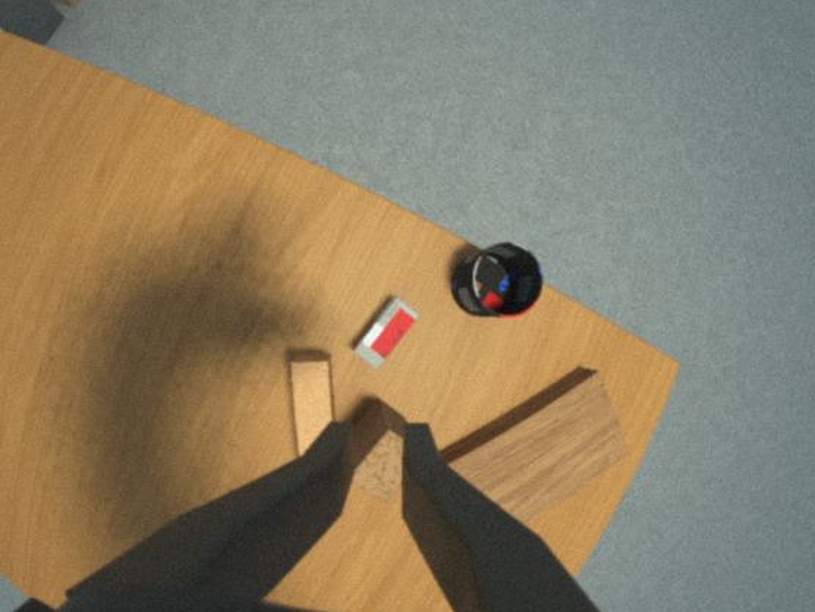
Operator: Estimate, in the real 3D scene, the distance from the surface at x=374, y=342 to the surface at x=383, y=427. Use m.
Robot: 0.087 m
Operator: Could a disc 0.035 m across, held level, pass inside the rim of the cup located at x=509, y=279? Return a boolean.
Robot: true
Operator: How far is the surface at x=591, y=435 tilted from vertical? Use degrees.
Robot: 90°
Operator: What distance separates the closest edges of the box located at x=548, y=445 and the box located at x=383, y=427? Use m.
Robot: 0.032 m
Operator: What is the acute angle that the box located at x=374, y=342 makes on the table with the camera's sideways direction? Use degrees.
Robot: 51°
